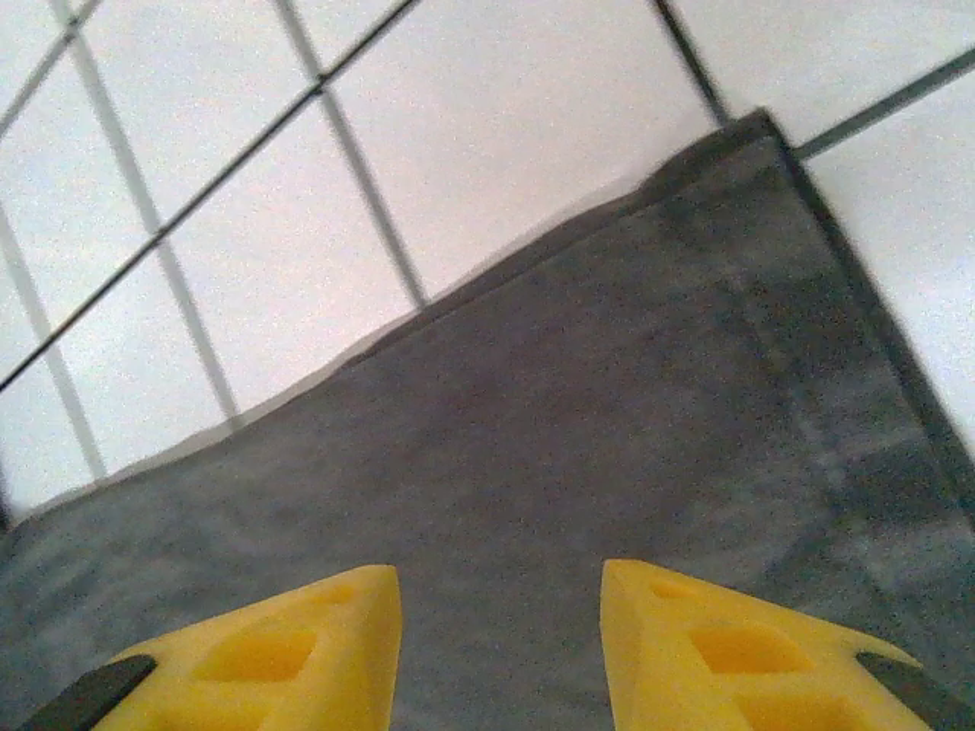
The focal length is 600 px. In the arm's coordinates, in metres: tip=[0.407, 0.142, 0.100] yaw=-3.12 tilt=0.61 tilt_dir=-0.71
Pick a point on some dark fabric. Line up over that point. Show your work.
Dark fabric: at (610, 411)
Spot straight below the gripper: (639, 474)
Offset right in the image ≈ -0.008 m
Offset up in the image ≈ 0.017 m
Image right, in the arm's axes = (cos(yaw), sin(yaw)) = (cos(-3.12), sin(-3.12)) = (-1.000, -0.022)
Image up, in the arm's axes = (-sin(yaw), cos(yaw)) = (0.022, -1.000)
Move = offset right × image right + offset up × image up = -0.008 × (-1.000, -0.022) + 0.017 × (0.022, -1.000) = (0.008, -0.017) m
Target = tip + move = (0.407, 0.142) + (0.008, -0.017) = (0.415, 0.125) m
Length of the move = √(0.008² + (-0.017)²) = 0.019 m
Already lined up (within 0.02 m)? 0.019 < 0.02, so yes
